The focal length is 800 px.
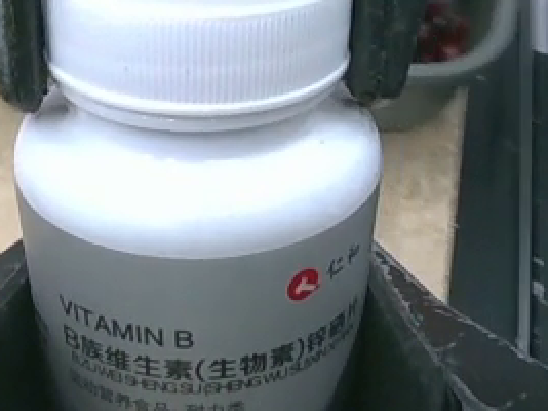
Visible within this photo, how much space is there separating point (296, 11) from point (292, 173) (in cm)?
1.9

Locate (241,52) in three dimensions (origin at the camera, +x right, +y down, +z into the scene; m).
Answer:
(-0.003, -0.016, 0.084)

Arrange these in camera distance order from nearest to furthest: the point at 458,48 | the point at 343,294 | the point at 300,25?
the point at 300,25
the point at 343,294
the point at 458,48

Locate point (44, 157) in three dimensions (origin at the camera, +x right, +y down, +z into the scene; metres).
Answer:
(-0.028, -0.006, 0.096)

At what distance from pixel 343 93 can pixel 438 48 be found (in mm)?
337

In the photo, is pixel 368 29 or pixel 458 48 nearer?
pixel 368 29

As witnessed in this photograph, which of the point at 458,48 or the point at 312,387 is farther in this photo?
the point at 458,48

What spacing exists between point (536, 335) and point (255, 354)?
295 millimetres

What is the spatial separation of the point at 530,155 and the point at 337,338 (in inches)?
14.24

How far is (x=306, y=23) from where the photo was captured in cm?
8.7

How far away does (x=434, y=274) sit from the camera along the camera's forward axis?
38.6 centimetres

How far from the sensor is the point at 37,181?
0.10 metres

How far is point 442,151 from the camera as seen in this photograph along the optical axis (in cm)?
43.6

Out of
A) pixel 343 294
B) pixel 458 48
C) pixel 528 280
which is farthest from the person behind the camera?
pixel 458 48

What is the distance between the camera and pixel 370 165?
0.10 m

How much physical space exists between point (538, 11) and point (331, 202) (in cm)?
47.2

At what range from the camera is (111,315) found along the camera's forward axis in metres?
0.10

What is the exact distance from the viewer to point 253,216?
0.09m

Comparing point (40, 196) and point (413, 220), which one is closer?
point (40, 196)

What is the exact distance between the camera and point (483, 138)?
0.45 metres

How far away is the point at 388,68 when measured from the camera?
10.1 centimetres

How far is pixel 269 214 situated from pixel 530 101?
0.41m

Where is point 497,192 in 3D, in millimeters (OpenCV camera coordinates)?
(118, -8, 427)
